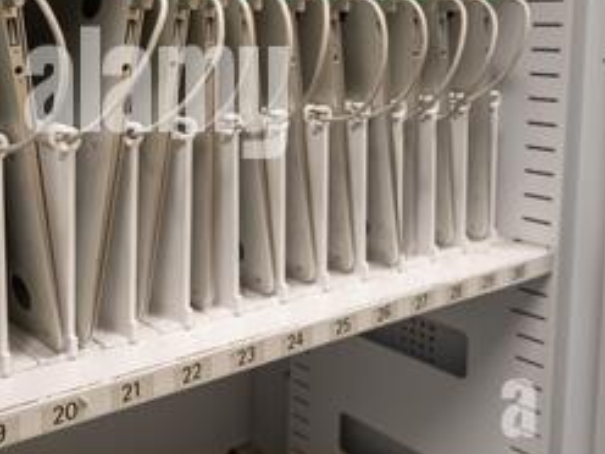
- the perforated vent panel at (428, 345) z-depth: 89.3 cm
